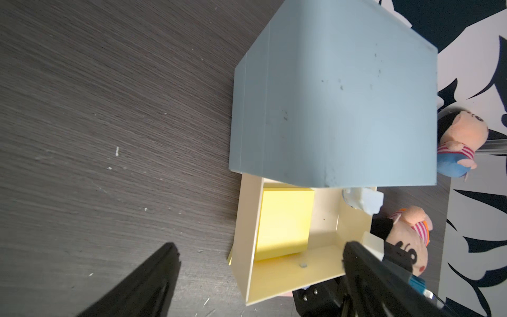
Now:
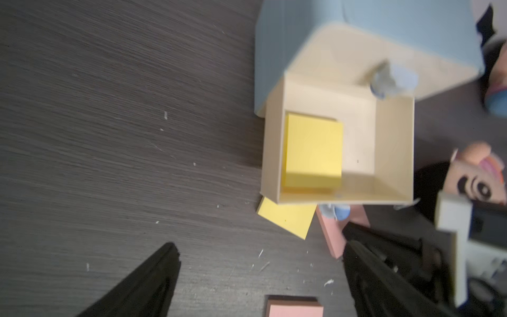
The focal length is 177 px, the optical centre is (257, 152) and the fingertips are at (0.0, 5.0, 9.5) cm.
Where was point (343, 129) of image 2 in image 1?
[314, 195]
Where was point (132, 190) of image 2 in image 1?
[63, 239]
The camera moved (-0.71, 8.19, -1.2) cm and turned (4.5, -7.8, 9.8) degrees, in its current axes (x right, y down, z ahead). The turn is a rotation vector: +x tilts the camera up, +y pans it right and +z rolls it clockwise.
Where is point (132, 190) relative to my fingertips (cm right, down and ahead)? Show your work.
Same point in image 1: (63, 239)
Lens distortion: small
Without the rotation = (63, 239) rotated by (-4.5, 7.8, -9.8) degrees = (119, 273)
Disparity in y = 273 − 190 = 83 px
Pixels from centre = 273 − 152 = 121 px
Depth = (focal length × move down − pixels from centre × move ahead) / disparity = (177 × 8.19 − 121 × (-1.2)) / 83 = (1449.63 − (-145.2)) / 83 = 1594.83 / 83 = 19.2 cm
Right of the camera ≈ -13.5 cm
Down from the camera ≈ 3.9 cm
Offset = (right, down, depth) − fingertips = (-13.5, 3.9, 19.2) − (0.0, 5.0, 9.5) = (-13.5, -1.1, 9.7) cm
Would the fingertips close on that exact spot? no
